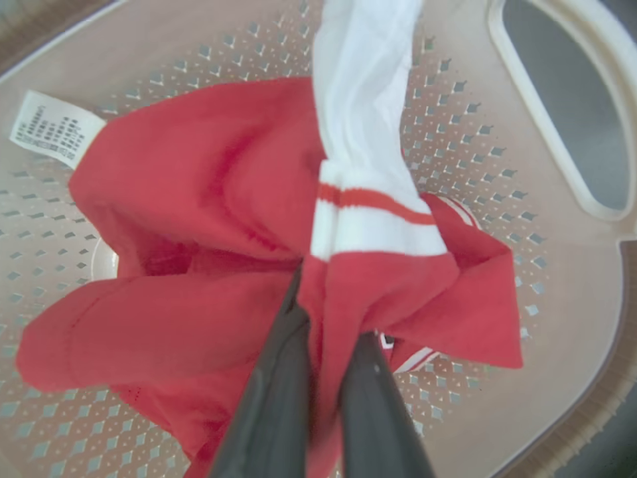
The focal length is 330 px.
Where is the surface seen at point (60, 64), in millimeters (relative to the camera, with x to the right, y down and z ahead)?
(-100, -68, 122)

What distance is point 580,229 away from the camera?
0.434ft

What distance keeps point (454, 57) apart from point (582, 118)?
219mm

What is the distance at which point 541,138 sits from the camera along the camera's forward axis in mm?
129

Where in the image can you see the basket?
(559, 344)

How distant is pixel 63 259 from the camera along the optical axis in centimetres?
19.9

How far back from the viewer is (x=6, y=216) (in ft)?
0.516

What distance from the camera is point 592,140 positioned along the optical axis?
0.275 metres

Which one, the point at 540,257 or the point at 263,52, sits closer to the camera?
the point at 540,257

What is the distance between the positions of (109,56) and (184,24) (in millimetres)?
34

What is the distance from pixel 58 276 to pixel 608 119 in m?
0.452

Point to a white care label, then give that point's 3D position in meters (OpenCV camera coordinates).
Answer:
(54,129), at (-0.120, -0.050, 0.144)

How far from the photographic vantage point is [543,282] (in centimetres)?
15.0

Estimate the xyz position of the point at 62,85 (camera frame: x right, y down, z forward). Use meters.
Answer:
(-0.105, -0.063, 0.130)

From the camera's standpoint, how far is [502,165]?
0.492 feet

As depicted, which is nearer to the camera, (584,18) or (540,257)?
(584,18)

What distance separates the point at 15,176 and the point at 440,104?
20.9cm

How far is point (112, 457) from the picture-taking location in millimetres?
177

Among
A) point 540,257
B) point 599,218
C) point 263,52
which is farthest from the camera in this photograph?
point 263,52

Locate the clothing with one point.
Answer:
[193,198]
